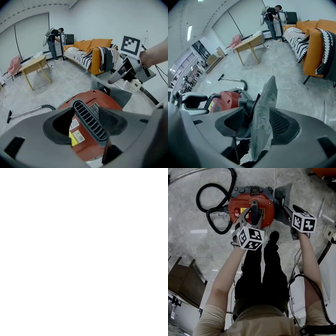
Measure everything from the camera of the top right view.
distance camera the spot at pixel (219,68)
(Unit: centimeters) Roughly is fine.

Approx. 210 centimeters

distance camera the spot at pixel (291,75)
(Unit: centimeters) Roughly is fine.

Approx. 54 centimeters

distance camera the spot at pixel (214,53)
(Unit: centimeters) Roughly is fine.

Approx. 369 centimeters

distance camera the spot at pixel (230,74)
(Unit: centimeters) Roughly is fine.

Approx. 123 centimeters

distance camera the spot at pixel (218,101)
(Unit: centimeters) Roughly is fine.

Approx. 17 centimeters

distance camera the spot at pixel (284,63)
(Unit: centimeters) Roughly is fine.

Approx. 70 centimeters

